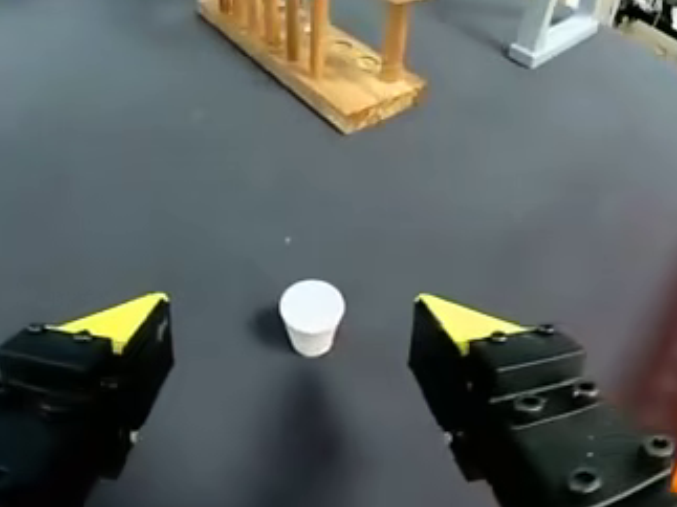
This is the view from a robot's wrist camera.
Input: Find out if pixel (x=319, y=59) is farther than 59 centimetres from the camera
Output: No
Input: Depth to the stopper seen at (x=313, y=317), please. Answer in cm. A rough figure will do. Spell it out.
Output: Fifteen centimetres
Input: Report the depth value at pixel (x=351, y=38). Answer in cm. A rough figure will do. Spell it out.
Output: Thirty centimetres
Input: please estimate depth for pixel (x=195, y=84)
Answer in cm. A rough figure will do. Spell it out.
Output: Twenty-eight centimetres
